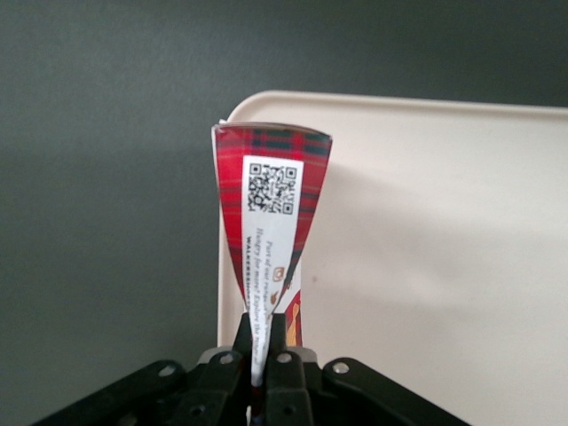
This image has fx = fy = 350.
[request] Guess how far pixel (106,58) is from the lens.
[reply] 9 inches
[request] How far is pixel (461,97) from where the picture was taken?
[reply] 9 inches
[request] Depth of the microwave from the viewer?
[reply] Not in frame
